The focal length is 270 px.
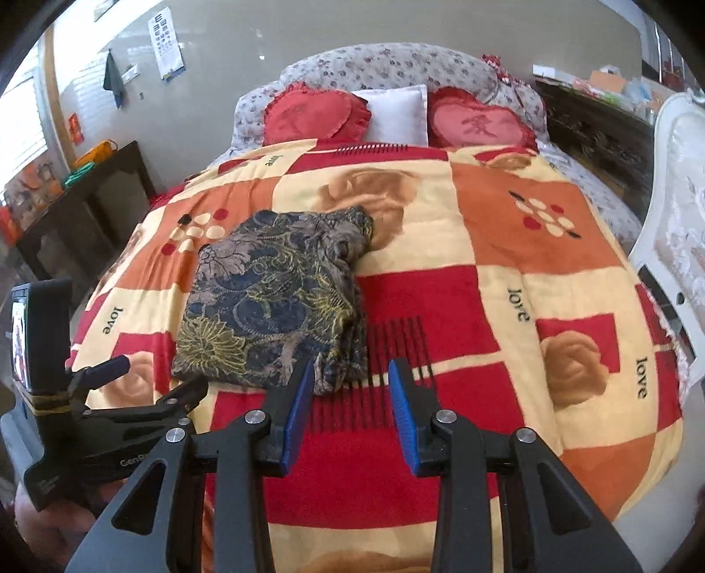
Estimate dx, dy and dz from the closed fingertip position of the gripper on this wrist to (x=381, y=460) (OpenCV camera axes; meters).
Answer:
(0.020, 0.092, 0.052)

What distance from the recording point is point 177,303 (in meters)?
0.324

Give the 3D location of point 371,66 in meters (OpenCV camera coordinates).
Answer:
(0.063, -0.853, 0.738)

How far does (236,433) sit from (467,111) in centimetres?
106.1

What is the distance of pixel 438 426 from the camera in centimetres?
7.2

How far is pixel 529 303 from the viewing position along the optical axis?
29.6cm

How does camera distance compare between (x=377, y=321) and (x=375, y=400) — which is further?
(x=377, y=321)

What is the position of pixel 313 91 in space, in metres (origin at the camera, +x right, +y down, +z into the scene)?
(-0.142, -0.706, 0.732)

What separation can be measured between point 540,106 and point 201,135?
1715 millimetres

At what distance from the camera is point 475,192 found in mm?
376

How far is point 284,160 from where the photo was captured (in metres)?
0.512

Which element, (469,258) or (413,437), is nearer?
(413,437)

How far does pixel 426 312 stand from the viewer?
10.86 inches

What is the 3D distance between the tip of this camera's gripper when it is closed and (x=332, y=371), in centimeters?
9.6

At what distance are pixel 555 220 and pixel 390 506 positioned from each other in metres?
0.483

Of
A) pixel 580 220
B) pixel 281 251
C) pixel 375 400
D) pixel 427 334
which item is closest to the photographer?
pixel 375 400

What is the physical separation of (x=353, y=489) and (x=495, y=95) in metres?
1.228

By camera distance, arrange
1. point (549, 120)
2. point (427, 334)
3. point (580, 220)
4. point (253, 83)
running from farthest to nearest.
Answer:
point (253, 83)
point (549, 120)
point (580, 220)
point (427, 334)

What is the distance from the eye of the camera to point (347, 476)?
0.577 feet

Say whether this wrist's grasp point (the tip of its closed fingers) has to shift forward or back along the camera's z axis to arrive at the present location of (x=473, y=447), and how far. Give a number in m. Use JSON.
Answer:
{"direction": "back", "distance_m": 0.068}

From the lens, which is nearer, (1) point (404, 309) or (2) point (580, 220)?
(1) point (404, 309)

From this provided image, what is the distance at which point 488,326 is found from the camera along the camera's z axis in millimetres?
261

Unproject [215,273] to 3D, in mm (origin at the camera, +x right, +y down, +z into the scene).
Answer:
(-173, -28, 306)

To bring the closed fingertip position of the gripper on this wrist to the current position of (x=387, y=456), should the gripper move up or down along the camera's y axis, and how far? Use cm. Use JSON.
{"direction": "down", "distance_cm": 8.9}

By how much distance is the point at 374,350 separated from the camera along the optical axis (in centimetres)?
25.4

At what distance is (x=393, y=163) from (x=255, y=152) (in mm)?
381

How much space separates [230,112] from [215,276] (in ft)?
4.330
